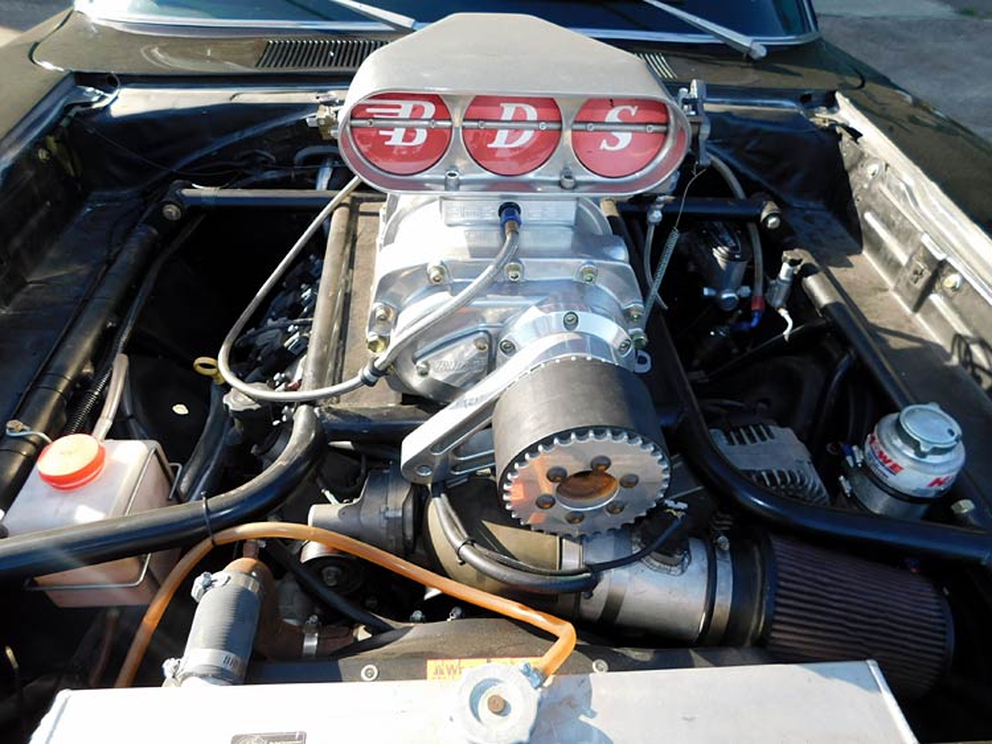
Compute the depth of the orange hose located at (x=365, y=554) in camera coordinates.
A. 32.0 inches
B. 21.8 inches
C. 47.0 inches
A. 32.0 inches
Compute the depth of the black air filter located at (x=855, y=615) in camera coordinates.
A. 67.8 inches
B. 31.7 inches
B. 31.7 inches
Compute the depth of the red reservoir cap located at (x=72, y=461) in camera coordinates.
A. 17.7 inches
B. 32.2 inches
B. 32.2 inches
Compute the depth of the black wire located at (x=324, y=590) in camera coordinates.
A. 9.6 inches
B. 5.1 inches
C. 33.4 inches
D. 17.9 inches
C. 33.4 inches
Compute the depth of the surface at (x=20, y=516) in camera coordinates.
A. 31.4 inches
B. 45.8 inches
A. 31.4 inches
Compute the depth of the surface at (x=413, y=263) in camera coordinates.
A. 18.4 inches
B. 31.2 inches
B. 31.2 inches
